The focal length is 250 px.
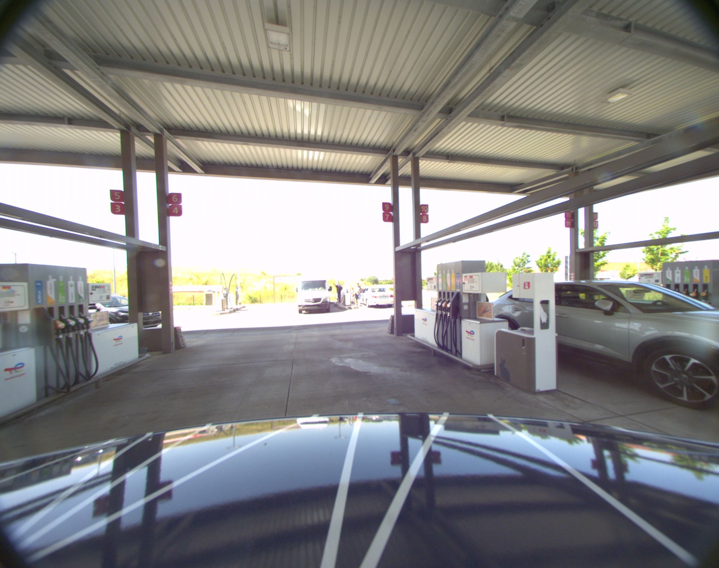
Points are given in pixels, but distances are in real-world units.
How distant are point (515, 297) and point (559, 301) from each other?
50 centimetres

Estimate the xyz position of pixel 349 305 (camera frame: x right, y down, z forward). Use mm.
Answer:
(-769, 1304, 17682)

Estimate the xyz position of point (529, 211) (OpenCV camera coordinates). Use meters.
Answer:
(2.03, -0.91, 3.05)

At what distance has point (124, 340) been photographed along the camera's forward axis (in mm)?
5092

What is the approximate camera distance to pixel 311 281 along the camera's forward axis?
16473mm

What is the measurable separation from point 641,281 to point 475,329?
22.8 ft

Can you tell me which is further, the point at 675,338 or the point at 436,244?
the point at 436,244

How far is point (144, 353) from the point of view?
6.61 meters

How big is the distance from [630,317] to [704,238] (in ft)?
18.7

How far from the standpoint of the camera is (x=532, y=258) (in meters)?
34.2

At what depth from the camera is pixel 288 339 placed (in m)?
8.57

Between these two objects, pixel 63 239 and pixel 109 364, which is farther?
pixel 109 364

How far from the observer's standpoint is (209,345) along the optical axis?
8.03 meters

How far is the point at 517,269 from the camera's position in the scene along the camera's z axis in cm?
3532

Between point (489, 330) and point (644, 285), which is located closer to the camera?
point (489, 330)

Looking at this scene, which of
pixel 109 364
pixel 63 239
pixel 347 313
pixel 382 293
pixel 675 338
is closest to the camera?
pixel 675 338

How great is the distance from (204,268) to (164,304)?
2093 inches

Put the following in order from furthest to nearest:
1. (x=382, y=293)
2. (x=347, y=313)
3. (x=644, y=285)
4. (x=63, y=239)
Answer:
(x=382, y=293) → (x=347, y=313) → (x=644, y=285) → (x=63, y=239)

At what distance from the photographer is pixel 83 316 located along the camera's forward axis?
14.0ft

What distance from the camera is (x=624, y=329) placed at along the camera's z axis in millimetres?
3568

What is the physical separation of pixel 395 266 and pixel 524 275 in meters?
33.6

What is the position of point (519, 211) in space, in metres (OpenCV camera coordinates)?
(2.00, -0.94, 3.18)

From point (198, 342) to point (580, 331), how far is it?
10.1m
